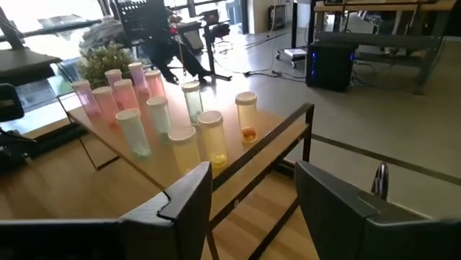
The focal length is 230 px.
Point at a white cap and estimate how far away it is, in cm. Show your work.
Position in the image: (247, 97)
Opposite edges: (235, 98), (256, 98)
Span in the image = 256 − 235 = 21 px
True span ≈ 2.5 cm
Distance = focal length × true span ÷ span in the image = 230 × 2.5 ÷ 21 = 27.4 cm
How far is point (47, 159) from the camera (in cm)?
57.7
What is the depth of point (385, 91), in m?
2.542
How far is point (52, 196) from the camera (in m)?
0.465
